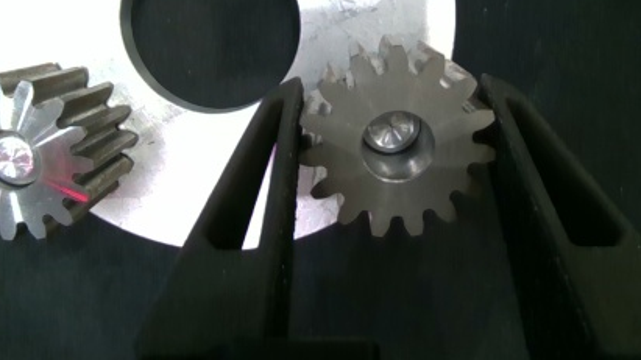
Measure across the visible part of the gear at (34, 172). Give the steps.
Real span ≈ 4.0 cm
Endpoints: (14, 70), (46, 232)
Apparent span = sqrt((46 - 14)^2 + (232 - 70)^2) = 165 px
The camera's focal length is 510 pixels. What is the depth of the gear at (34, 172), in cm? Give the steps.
Depth = focal length * real span / apparent span = 510 * 4.0 / 165 = 12.4 cm
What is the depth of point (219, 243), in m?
0.081
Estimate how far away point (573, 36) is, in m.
0.147
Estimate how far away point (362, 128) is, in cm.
10.5
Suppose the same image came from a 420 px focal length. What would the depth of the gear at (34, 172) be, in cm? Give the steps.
Depth = focal length * real span / apparent span = 420 * 4.0 / 165 = 10.2 cm
